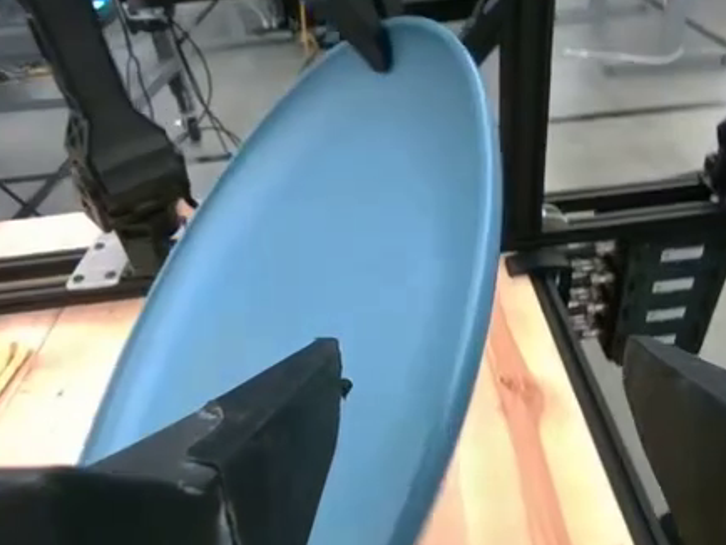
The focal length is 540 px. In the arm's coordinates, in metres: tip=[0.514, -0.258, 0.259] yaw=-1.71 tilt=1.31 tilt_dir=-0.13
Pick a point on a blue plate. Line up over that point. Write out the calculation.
Blue plate: pixel (338, 248)
Where the gripper would land: (487, 382)
Error right in the picture ≈ -0.046 m
Error up in the picture ≈ 0.083 m
Picture right, in the arm's axes = (cos(yaw), sin(yaw)) = (cos(-1.71), sin(-1.71)) = (-0.139, -0.990)
Picture up, in the arm's axes = (-sin(yaw), cos(yaw)) = (0.990, -0.139)
Move = error right × picture right + error up × picture up = -0.046 × (-0.139, -0.990) + 0.083 × (0.990, -0.139) = (0.089, 0.034) m
Goal = tip + move = (0.514, -0.258) + (0.089, 0.034) = (0.603, -0.224) m
Distance to move = √(0.089² + 0.034²) = 0.095 m
Lined up before the move (within 0.02 m)? 0.095 ≥ 0.02, so no
